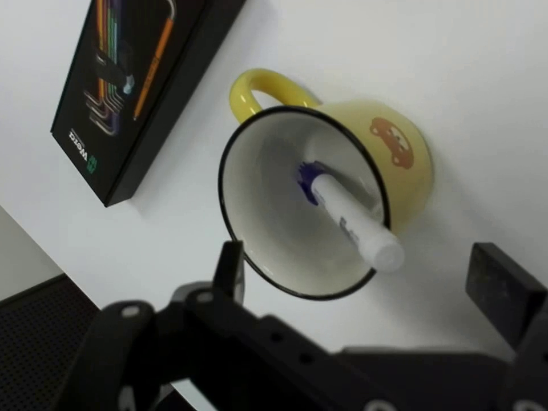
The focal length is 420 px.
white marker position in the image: (x=347, y=214)
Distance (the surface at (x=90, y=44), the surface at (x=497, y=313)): 33.8 centimeters
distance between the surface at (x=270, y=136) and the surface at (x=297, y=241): 6.2 centimeters
